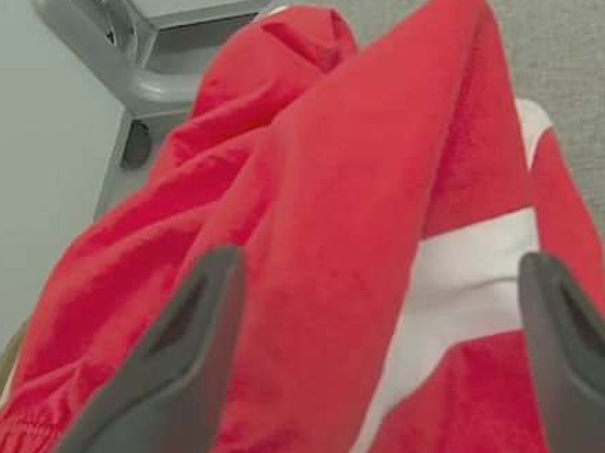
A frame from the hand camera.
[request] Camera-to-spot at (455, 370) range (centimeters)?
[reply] 15.4cm
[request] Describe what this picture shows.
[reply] A bunched-up piece of soft red and white fabric lies in front of a gripper's two dark fingers, with a pale grey surface and a grey woven surface behind it.
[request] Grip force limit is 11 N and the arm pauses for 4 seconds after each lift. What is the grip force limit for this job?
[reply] 11 N
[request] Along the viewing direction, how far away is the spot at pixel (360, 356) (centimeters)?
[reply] 11.4cm
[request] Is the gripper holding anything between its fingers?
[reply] The gripper's fingers are open on either side of the red and white fabric, and they don't appear to be gripping it.
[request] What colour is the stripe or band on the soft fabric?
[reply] The band on the fabric is white.
